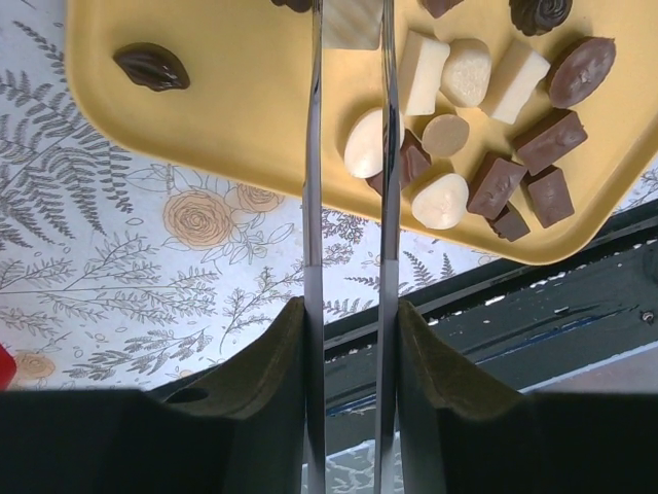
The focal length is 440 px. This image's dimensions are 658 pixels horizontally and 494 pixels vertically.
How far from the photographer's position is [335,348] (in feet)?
1.120

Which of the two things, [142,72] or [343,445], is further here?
[343,445]

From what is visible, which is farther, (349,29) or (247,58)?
(247,58)

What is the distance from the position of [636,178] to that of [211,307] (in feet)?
0.929

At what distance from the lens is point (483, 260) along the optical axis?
0.300m

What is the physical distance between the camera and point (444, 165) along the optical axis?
0.251 meters

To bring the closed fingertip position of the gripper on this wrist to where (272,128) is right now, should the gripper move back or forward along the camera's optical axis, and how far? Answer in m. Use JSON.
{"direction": "forward", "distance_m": 0.086}

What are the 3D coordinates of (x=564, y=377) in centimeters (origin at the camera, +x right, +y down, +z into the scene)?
(21.2, 11.7, 37.9)

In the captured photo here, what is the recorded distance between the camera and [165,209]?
0.260 meters

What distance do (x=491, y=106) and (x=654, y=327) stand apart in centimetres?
27.0

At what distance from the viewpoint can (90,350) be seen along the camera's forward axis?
1.047 ft

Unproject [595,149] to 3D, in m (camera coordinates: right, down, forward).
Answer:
(0.160, -0.058, 0.252)

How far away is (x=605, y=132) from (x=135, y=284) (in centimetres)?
30.2

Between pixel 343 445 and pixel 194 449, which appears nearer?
pixel 194 449

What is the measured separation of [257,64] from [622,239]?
0.901 ft

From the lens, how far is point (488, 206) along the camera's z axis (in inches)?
9.92

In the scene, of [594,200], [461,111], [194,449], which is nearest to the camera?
[194,449]

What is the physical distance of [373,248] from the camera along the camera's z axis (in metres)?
0.287

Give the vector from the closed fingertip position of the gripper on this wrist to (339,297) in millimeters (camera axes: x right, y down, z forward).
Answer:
(-1, 15, 160)

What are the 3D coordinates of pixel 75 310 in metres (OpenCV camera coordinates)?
(-0.164, 0.041, 0.298)

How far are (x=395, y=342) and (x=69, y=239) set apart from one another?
8.96 inches

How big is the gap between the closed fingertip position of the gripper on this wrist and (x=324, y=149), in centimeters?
12.0

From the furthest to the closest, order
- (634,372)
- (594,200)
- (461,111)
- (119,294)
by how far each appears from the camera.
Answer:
(634,372), (119,294), (594,200), (461,111)

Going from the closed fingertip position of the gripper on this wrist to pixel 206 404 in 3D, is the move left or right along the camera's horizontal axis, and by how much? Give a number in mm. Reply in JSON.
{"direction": "left", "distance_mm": 27}

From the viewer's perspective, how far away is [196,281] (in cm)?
29.2

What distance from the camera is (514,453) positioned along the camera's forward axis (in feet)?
0.121

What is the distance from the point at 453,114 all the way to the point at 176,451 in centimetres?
21.6
